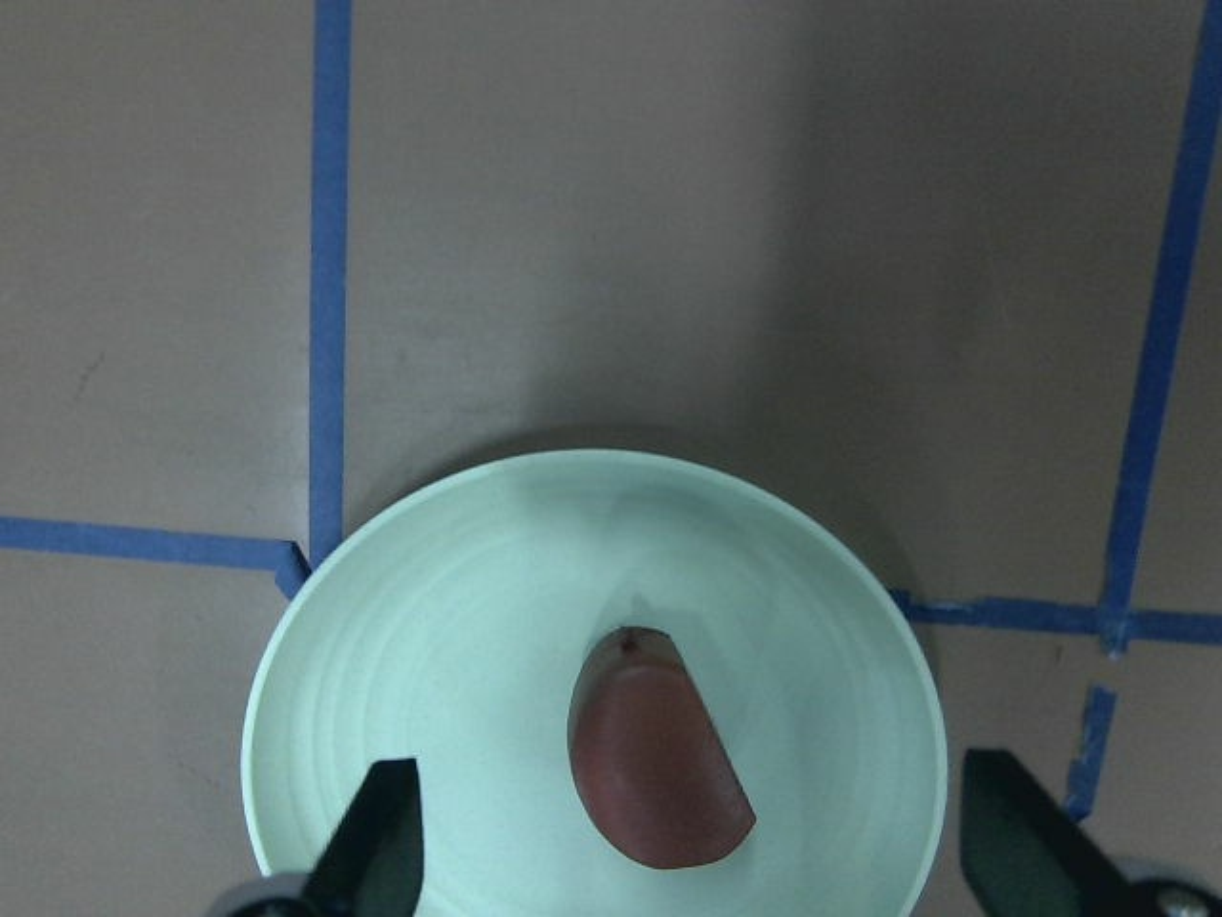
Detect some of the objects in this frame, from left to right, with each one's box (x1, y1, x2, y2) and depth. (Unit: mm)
light green plate: [241, 451, 947, 917], 265 mm
dark red sausage piece: [569, 627, 756, 869], 229 mm

